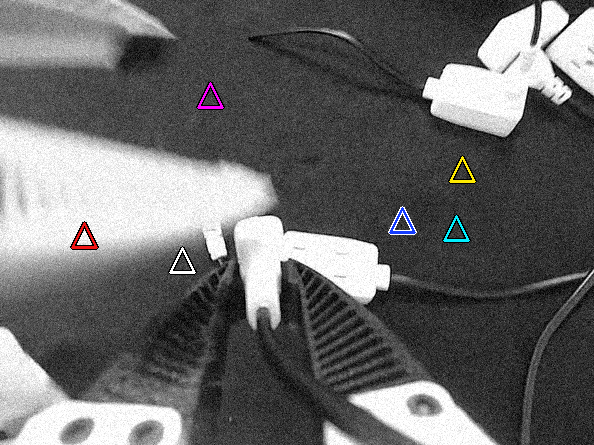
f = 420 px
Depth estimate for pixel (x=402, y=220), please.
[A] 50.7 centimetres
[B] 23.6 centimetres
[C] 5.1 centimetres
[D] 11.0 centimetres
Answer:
[B]
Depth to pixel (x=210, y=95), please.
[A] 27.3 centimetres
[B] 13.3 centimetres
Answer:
[A]
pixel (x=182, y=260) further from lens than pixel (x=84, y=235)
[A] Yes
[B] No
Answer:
[A]
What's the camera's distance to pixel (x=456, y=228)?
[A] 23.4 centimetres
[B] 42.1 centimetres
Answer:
[A]
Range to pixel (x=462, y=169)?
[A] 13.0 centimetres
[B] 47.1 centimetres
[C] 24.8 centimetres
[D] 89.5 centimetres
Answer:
[C]
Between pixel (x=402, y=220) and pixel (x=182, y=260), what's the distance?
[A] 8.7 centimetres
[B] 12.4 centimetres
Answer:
[B]
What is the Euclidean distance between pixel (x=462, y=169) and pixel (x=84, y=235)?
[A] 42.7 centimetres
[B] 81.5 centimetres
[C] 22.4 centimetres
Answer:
[C]
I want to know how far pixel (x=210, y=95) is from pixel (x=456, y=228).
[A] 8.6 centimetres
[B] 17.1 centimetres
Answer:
[B]
